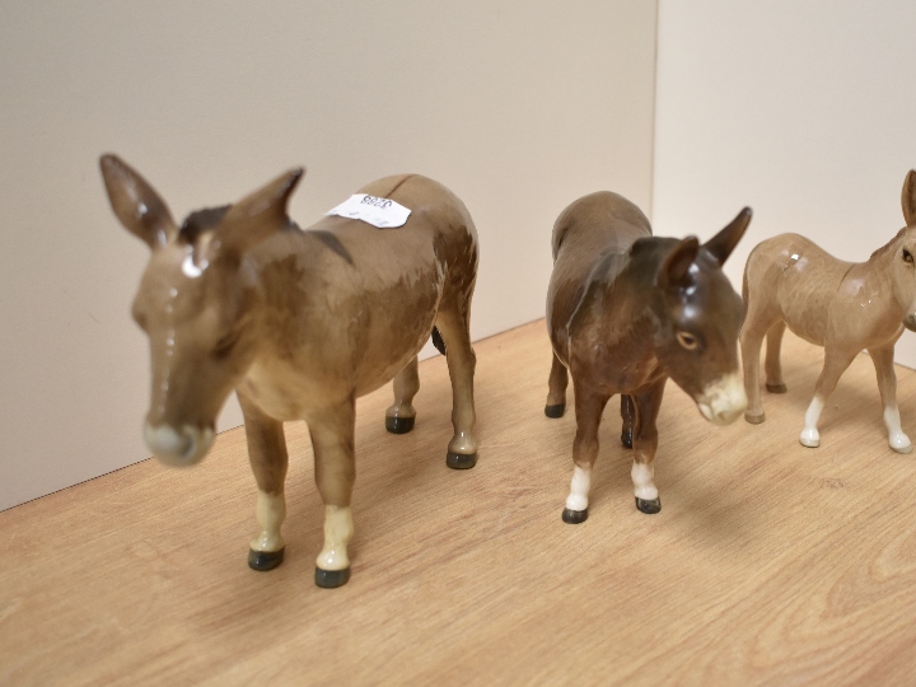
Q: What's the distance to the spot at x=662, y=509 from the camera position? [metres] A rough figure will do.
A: Roughly 0.39 metres.
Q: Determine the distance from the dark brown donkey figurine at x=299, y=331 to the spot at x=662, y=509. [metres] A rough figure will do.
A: Roughly 0.17 metres.
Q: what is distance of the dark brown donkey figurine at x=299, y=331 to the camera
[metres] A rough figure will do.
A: Roughly 0.30 metres.
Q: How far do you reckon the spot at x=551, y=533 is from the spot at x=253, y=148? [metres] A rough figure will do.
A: Roughly 0.22 metres.
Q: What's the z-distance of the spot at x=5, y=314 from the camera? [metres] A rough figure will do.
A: Roughly 0.37 metres.
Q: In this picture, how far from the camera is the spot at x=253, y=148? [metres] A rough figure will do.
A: Roughly 0.42 metres.
